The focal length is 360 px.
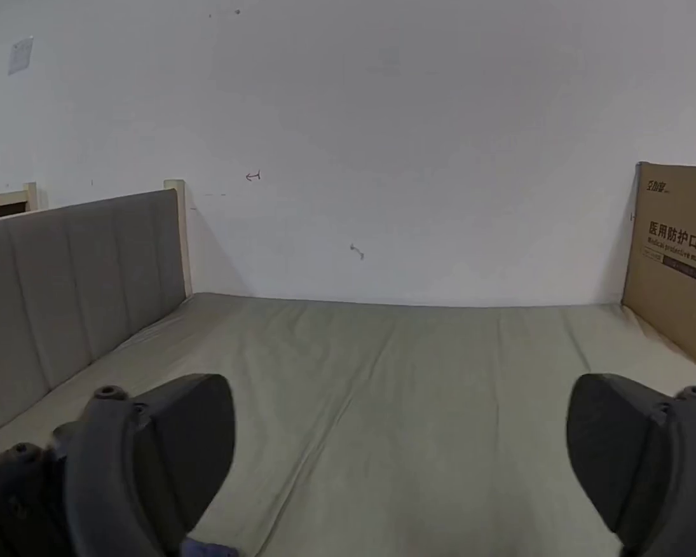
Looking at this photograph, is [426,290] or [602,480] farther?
[426,290]

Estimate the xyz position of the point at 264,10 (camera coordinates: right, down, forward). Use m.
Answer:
(-0.299, -0.825, 0.914)

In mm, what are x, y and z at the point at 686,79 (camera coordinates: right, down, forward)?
(1180, -656, 736)

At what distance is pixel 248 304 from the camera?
1135 millimetres

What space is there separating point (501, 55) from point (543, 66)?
0.458 feet

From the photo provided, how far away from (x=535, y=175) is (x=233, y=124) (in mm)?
962

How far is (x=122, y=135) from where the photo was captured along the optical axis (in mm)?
1116

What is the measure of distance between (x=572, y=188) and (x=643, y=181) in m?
0.276

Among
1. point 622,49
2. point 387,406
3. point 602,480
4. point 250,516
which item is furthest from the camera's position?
point 622,49

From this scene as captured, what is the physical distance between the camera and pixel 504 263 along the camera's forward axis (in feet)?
3.480

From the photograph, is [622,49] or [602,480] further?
[622,49]

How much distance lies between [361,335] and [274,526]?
0.577 meters

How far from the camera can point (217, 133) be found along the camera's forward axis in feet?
3.488

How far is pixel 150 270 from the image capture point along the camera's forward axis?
974 millimetres

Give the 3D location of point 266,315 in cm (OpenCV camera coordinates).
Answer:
(-24.0, 11.3, 105.8)

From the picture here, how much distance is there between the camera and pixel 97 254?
2.475 ft

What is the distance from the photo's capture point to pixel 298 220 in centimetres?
111.3

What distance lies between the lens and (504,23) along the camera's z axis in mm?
820

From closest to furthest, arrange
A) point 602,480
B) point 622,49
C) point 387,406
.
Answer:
point 602,480 < point 387,406 < point 622,49

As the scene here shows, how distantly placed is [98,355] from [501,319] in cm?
108.3

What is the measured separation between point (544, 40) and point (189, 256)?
4.510 ft

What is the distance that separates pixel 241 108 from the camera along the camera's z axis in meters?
1.027

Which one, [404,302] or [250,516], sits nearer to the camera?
[250,516]
